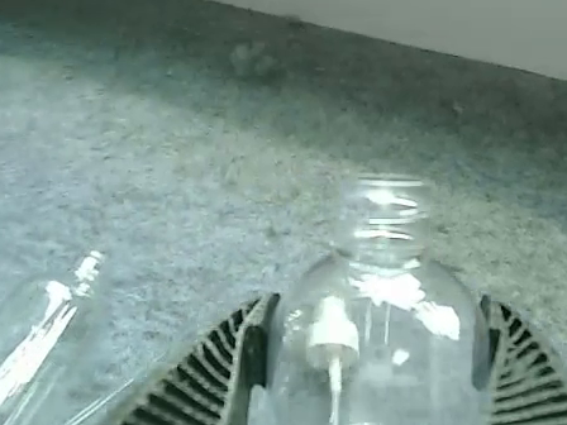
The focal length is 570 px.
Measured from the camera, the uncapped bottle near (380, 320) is 10.7 cm away.
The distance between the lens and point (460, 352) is 10.7 cm.
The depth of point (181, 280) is 28.7 cm.
